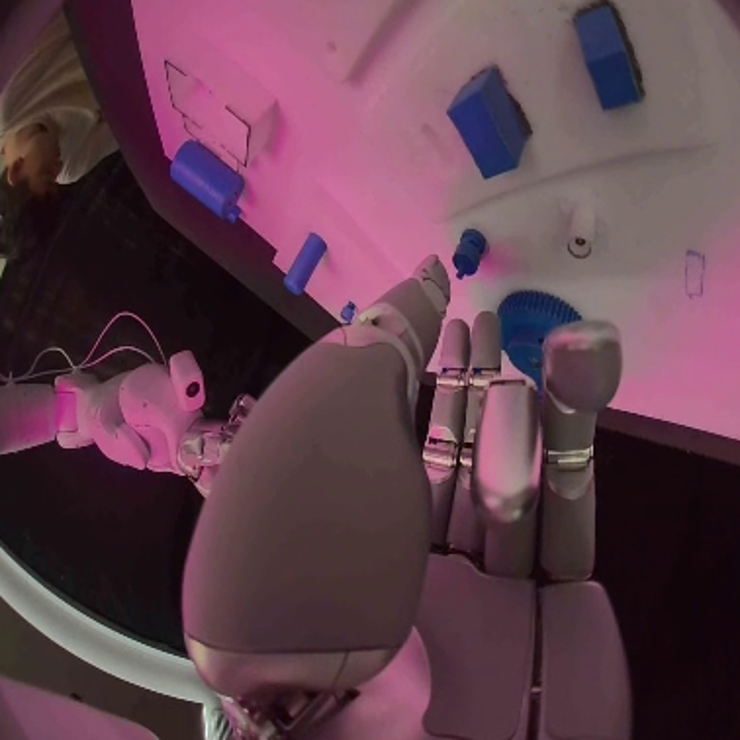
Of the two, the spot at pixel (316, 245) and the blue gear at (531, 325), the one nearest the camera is the blue gear at (531, 325).
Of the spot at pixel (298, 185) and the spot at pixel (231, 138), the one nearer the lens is the spot at pixel (231, 138).
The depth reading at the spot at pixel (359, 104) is 9.6 cm.
